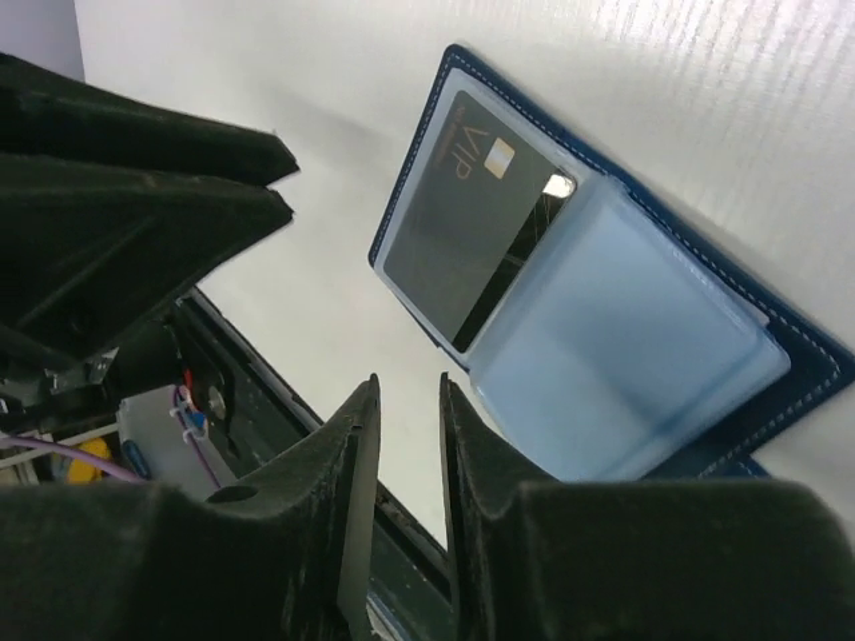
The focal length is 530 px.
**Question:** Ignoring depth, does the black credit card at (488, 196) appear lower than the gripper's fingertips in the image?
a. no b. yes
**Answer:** a

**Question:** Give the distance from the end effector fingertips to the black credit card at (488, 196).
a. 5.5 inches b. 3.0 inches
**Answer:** b

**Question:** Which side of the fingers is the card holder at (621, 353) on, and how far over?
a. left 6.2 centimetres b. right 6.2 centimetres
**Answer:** b

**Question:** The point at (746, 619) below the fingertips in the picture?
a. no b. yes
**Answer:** b

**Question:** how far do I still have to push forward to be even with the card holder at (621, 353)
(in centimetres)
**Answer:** 1.1 centimetres

